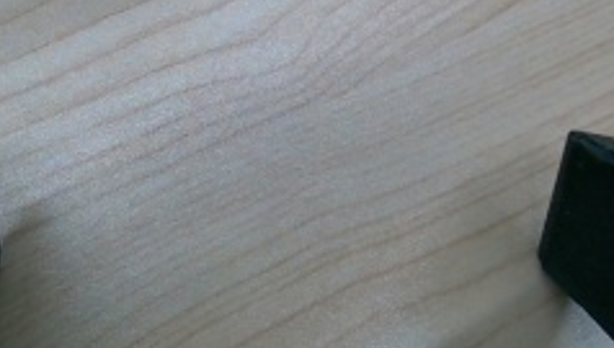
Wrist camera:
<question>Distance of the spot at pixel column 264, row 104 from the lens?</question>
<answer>It's about 10.8 centimeters away.</answer>
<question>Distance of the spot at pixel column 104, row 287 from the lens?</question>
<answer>It's about 9.2 centimeters away.</answer>
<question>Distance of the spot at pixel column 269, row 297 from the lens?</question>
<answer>It's about 9.5 centimeters away.</answer>
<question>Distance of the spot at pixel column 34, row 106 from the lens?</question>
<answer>It's about 10.1 centimeters away.</answer>
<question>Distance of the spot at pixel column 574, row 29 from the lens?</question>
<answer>It's about 12.5 centimeters away.</answer>
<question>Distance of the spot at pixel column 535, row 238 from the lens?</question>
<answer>It's about 10.5 centimeters away.</answer>
